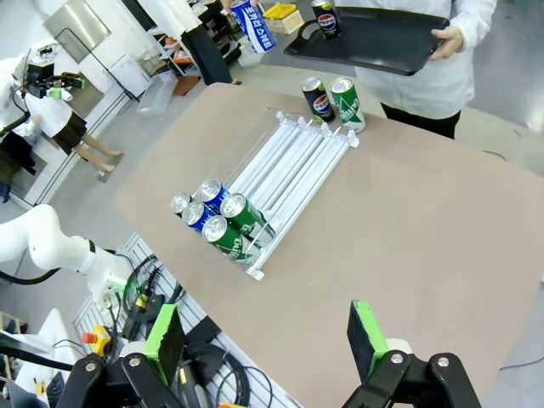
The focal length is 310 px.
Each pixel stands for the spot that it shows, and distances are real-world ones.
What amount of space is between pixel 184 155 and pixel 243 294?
0.526 metres

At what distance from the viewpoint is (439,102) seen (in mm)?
712

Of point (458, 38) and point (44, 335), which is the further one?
point (44, 335)

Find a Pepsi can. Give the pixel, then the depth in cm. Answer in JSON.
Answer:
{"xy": [325, 19], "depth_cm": 60.5}

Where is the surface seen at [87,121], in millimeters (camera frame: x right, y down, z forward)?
(-2677, -1282, 3796)

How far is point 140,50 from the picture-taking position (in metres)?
3.881

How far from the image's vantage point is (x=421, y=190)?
55.4 centimetres

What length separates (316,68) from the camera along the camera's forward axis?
2.356 metres

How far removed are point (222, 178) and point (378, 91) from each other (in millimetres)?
522

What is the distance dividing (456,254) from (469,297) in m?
0.082

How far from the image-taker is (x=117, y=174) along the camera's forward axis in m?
3.040

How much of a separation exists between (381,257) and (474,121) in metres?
1.580

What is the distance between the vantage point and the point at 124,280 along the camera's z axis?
0.936 m

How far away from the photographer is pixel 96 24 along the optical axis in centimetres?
322.9

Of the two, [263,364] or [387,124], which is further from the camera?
[387,124]

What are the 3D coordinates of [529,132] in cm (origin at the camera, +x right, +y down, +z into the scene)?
(152.8, -46.5, 133.3)

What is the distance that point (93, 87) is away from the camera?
3629mm

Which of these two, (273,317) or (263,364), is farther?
(273,317)
